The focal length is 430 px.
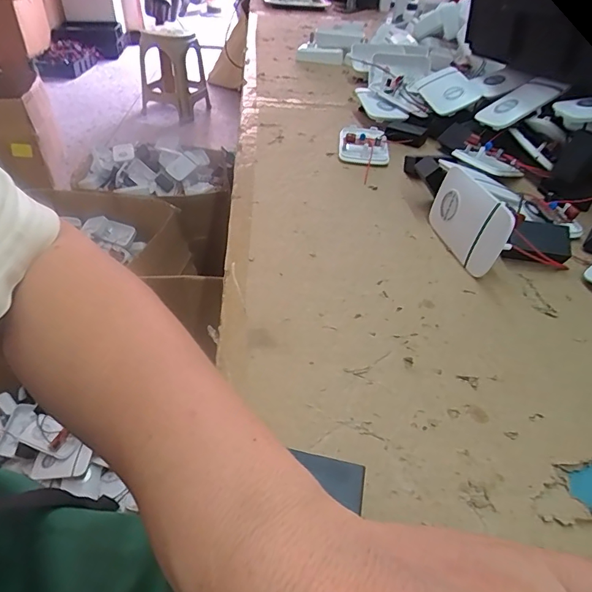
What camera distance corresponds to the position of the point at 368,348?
10.71 inches

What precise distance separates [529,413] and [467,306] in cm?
8.9

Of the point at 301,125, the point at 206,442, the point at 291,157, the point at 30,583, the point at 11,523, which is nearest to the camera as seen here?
the point at 206,442

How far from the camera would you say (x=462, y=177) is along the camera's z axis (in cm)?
35.1

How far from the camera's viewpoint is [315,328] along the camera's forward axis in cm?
28.3

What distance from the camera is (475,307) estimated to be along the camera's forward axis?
308mm

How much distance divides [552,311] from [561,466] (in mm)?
131

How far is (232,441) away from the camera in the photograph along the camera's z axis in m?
0.15

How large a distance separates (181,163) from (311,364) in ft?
3.47

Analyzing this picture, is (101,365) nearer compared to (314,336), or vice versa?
(101,365)

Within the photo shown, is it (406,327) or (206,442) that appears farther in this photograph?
(406,327)

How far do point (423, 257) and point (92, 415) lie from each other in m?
0.27

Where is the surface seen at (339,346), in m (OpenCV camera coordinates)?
(0.027, 0.032, 0.273)

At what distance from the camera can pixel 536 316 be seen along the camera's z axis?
12.12 inches

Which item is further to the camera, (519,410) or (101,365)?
(519,410)

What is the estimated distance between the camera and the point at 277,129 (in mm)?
546

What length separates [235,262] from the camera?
327mm

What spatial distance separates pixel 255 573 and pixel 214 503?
0.02 metres

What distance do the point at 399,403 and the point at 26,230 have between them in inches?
8.20

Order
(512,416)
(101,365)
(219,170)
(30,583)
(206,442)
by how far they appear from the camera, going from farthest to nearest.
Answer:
(219,170)
(30,583)
(512,416)
(101,365)
(206,442)

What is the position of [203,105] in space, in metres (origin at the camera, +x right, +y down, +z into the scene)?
(-0.521, -1.068, 2.424)

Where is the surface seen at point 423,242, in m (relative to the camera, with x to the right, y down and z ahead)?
(0.110, -0.046, 0.373)

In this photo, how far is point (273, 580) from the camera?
0.11 m
